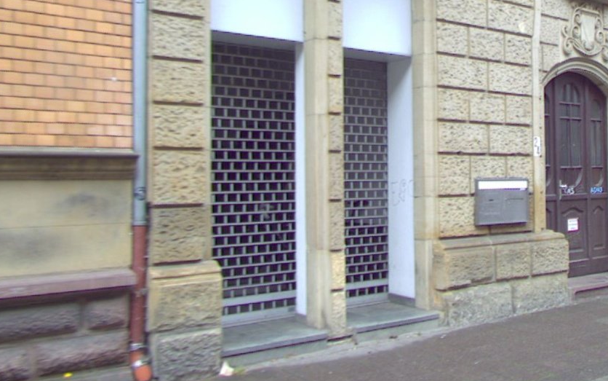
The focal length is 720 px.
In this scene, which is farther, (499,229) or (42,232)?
(499,229)

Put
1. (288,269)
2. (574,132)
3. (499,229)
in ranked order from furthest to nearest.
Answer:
(574,132) → (499,229) → (288,269)

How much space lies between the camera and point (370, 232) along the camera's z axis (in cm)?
832

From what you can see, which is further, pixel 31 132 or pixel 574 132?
pixel 574 132

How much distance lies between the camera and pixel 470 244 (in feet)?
22.8

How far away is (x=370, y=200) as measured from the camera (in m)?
7.55

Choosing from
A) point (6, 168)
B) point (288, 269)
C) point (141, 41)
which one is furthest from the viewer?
point (288, 269)

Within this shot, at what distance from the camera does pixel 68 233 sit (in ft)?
16.4

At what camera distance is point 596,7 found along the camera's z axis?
8328 millimetres

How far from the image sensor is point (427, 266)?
6.84 meters

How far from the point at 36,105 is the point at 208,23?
1392 mm

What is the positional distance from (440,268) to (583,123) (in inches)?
131

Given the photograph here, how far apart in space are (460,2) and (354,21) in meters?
1.16

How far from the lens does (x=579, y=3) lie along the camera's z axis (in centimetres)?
823

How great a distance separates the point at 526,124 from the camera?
752cm

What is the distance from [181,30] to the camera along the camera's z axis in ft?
17.6

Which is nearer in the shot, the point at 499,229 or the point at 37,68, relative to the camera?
the point at 37,68

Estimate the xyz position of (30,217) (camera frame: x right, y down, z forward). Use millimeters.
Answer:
(-1726, 161, 4887)

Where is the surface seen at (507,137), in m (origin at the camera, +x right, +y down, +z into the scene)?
(2.12, -0.53, 7.32)

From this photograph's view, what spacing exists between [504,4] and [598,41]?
6.37 ft

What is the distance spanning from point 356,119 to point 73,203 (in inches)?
167

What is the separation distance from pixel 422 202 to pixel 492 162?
90cm

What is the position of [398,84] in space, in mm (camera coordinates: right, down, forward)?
(972, -1043, 7268)
